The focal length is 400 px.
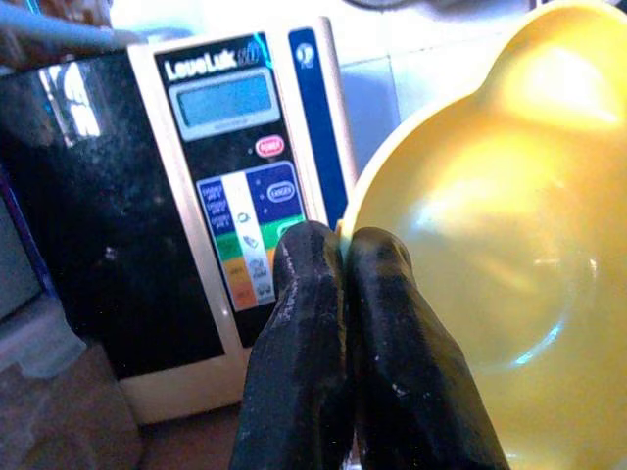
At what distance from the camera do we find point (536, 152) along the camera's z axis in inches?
5.40

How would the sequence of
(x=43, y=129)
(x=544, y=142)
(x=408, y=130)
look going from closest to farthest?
(x=408, y=130) < (x=544, y=142) < (x=43, y=129)

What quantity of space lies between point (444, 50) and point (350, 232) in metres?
0.425

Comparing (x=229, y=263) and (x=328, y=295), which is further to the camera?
(x=229, y=263)

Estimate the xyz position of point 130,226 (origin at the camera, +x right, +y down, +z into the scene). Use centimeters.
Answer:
(-12.5, -0.5, 26.9)

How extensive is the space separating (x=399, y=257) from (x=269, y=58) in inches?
8.63

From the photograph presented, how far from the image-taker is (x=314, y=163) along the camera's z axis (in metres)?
0.279

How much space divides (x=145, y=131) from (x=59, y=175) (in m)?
0.064

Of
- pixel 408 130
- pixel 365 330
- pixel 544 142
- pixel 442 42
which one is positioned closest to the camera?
pixel 365 330

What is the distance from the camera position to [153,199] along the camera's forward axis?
267 millimetres

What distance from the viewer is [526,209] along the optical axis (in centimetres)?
14.3

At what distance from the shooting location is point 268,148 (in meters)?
0.271

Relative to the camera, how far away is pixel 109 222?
10.50 inches

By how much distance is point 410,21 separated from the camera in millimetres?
430

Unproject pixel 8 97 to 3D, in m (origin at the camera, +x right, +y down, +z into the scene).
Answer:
(-0.191, -0.085, 0.246)

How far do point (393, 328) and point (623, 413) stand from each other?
0.118 metres

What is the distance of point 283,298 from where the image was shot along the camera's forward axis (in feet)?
0.232

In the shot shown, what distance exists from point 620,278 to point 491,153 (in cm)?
6.3

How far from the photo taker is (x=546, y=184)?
141mm

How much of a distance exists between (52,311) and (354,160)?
0.218 meters

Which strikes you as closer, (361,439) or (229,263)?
(361,439)

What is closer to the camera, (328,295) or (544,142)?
(328,295)

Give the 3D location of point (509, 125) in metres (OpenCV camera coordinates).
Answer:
(0.067, -0.037, 0.133)
